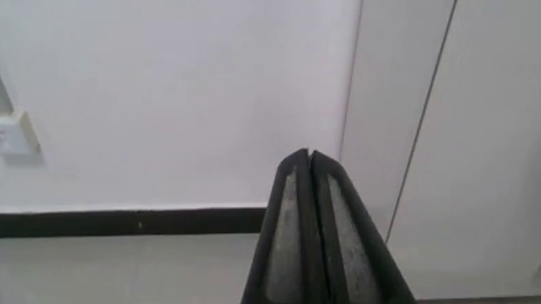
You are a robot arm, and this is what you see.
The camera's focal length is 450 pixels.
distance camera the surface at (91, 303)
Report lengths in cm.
The surface at (91, 303) is at a depth of 70.7 centimetres.
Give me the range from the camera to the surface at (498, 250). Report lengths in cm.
The surface at (498, 250) has a depth from the camera of 55.7 centimetres.
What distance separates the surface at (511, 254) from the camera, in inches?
Relative to the camera, the surface at (511, 254) sits at a depth of 22.3 inches.
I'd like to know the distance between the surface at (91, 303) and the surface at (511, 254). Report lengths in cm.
In the real scene, the surface at (91, 303) and the surface at (511, 254) are separated by 62.2 centimetres, point to point.
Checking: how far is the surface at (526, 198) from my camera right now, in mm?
Seen from the camera, the surface at (526, 198) lies at a depth of 497 millimetres.
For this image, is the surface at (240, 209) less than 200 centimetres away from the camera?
Yes.
